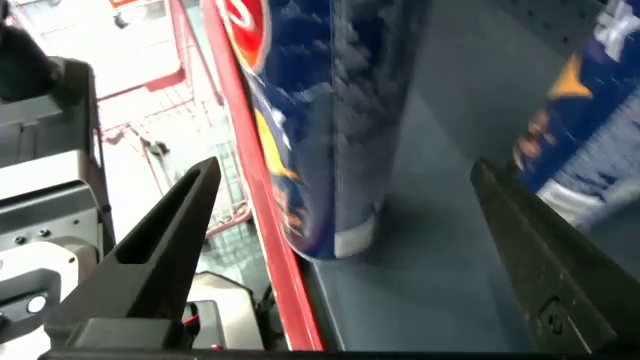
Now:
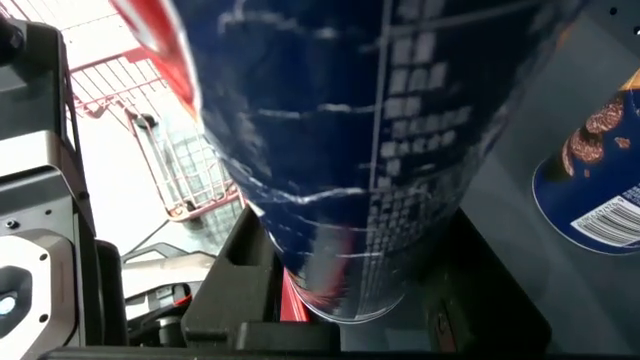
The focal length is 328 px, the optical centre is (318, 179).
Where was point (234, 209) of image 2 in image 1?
[241, 232]
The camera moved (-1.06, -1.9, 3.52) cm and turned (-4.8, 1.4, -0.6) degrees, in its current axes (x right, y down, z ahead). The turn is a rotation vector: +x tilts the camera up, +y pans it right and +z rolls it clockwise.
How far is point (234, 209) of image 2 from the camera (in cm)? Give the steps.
In image 1: (241, 232)
Lens distortion: small
With the camera's turn undone = (241, 232) rotated by (4.8, -1.4, 0.6) degrees = (233, 204)
Parallax in y = 204 - 209 = -5 px, too small to triangulate
Depth ≈ 118.8 cm
